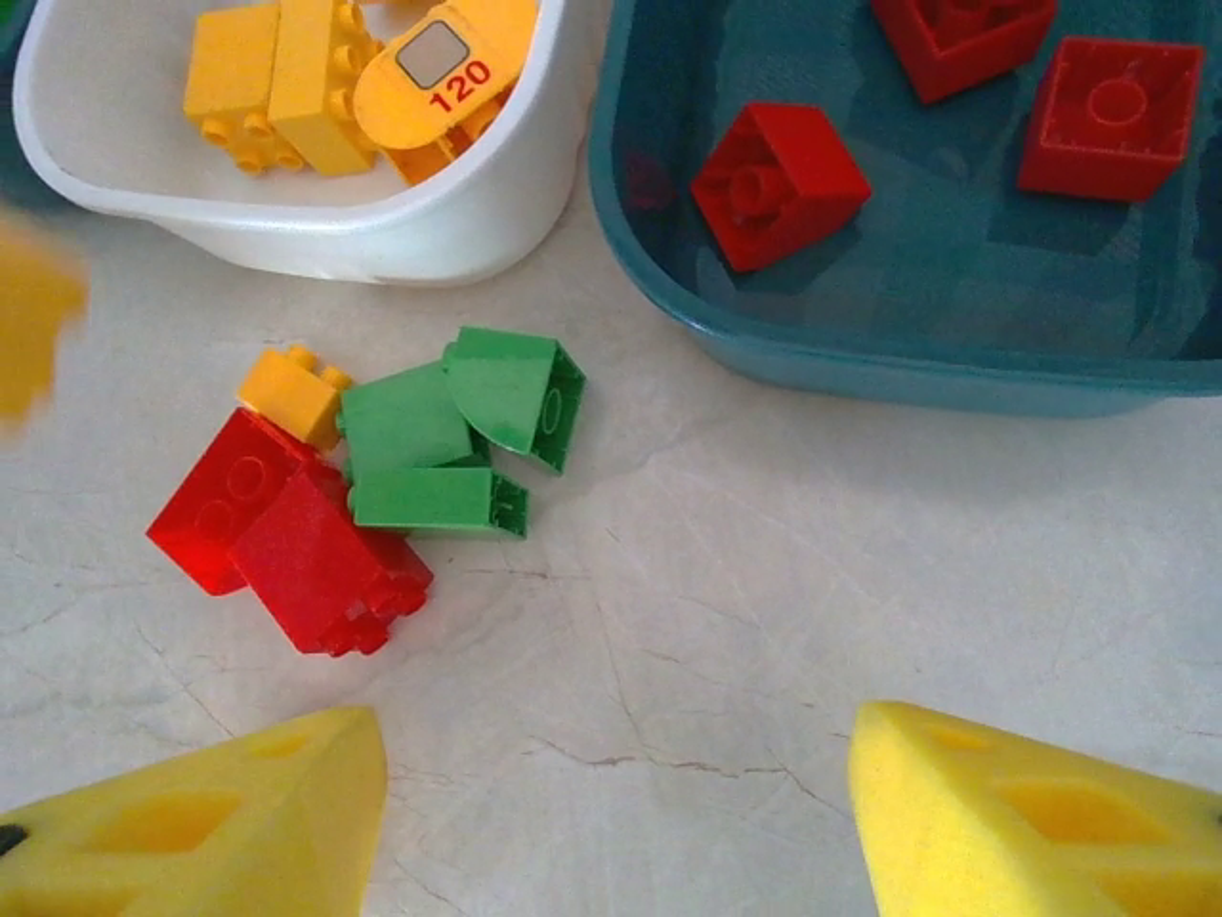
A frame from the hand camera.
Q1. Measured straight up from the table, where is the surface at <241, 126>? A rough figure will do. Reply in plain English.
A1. Its height is 1 inch.

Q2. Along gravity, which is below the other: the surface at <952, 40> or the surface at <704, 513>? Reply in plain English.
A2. The surface at <704, 513> is lower.

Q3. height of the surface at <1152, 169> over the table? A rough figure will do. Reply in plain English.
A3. Its height is 1 inch.

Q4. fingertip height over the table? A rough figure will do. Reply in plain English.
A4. I'd estimate 4 inches.

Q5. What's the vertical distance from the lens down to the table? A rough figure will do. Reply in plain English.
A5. The camera is at 8 inches.

